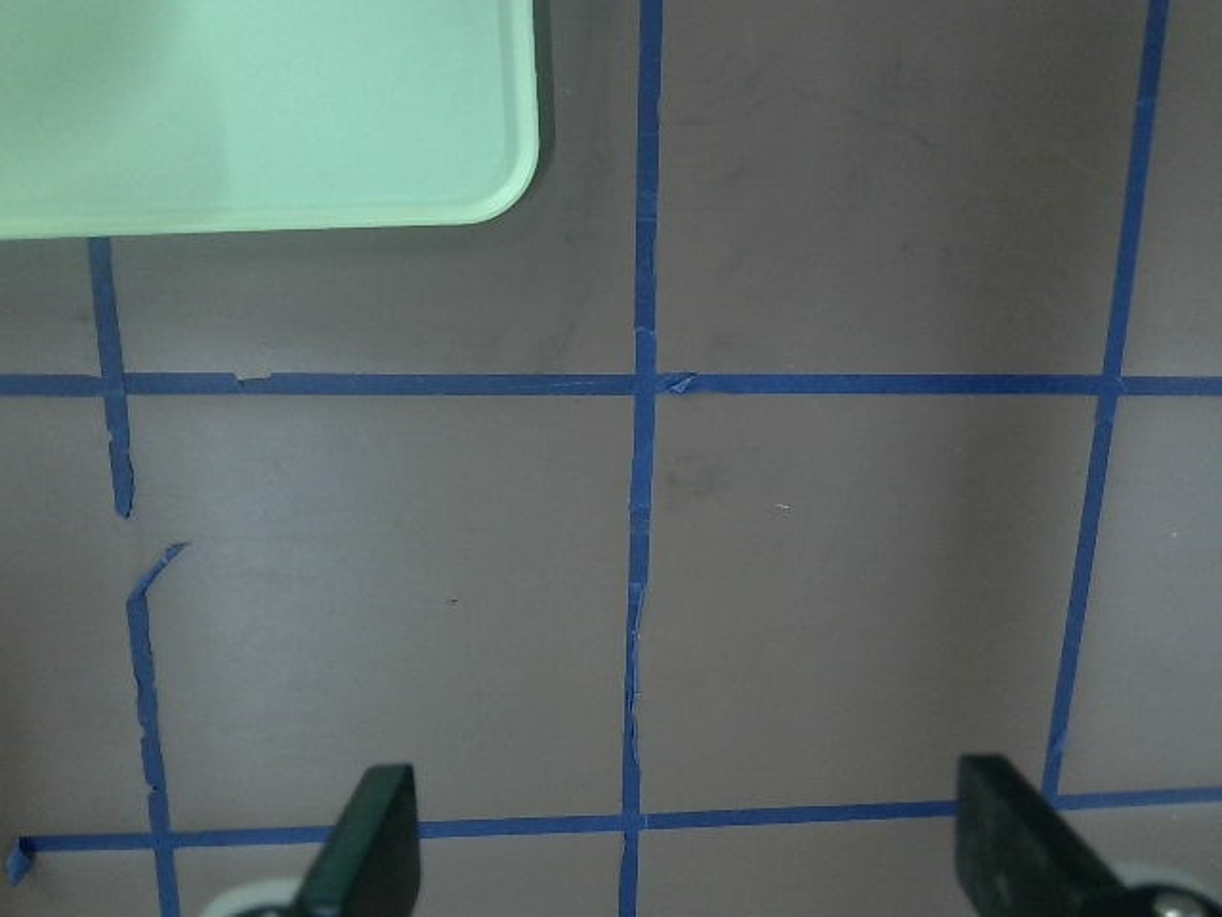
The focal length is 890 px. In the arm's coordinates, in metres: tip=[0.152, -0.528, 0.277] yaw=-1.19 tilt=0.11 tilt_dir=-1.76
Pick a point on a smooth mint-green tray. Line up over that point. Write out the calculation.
Smooth mint-green tray: pixel (159, 115)
Going straight down, the gripper lands at: (589, 488)
Gap right in the image ≈ -0.179 m
Gap up in the image ≈ 0.172 m
Image right, in the arm's axes = (cos(yaw), sin(yaw)) = (cos(-1.19), sin(-1.19)) = (0.372, -0.928)
Image up, in the arm's axes = (-sin(yaw), cos(yaw)) = (0.928, 0.372)
Move = gap right * image right + gap up * image up = -0.179 * (0.372, -0.928) + 0.172 * (0.928, 0.372) = (0.093, 0.230) m
Goal = tip + move = (0.152, -0.528) + (0.093, 0.230) = (0.245, -0.298) m
Length of the move = sqrt(0.093^2 + 0.230^2) = 0.248 m
Lined up already (within 0.02 m)? 0.248 >= 0.02, so no
